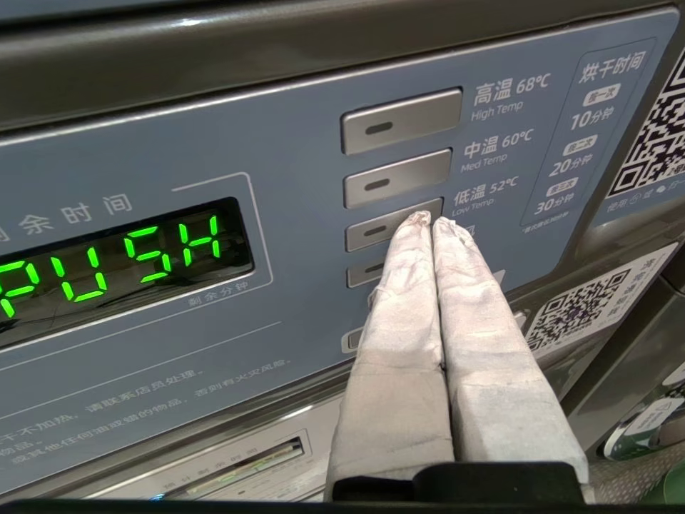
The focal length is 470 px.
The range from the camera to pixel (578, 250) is 18.3 centimeters.
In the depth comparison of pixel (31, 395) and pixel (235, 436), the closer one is pixel (31, 395).
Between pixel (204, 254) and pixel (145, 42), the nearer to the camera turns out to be pixel (145, 42).
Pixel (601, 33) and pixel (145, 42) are 8.9 centimeters apart.
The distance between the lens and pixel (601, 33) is 9.5 centimeters.
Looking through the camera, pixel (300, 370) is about 14.3 centimeters away.
